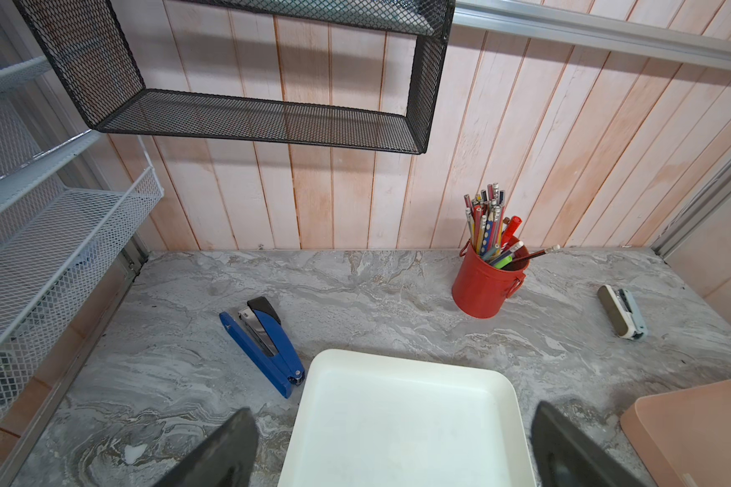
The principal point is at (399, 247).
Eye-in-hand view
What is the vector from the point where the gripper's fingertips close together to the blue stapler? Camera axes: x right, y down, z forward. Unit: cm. (-17.7, 6.0, 28.7)
